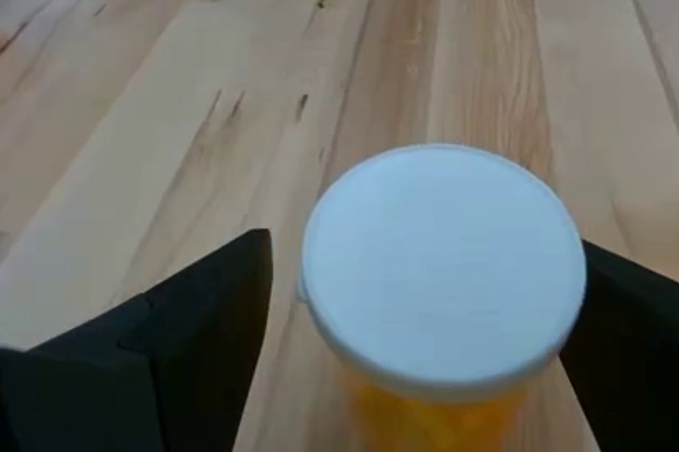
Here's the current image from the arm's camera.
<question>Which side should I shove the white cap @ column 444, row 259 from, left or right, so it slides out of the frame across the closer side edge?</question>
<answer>Left.</answer>
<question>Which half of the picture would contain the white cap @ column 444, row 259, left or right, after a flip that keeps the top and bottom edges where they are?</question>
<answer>Left.</answer>
